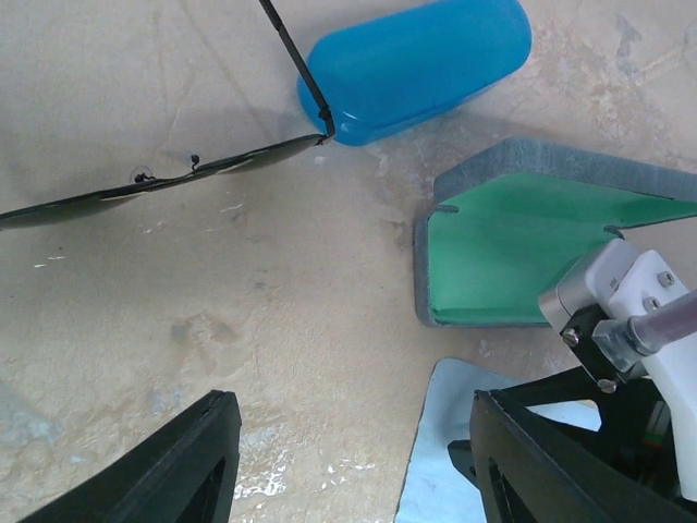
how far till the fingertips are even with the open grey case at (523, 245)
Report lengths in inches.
Roughly 7.3 in.
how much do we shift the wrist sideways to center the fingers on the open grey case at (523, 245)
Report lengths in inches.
Right: 4.3 in.
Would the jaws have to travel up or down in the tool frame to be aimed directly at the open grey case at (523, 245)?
Down.
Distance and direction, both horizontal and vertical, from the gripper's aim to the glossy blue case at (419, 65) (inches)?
Right: 1.4 in, up: 2.7 in.
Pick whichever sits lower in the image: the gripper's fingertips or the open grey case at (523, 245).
The gripper's fingertips.
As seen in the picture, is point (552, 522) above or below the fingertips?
Below.
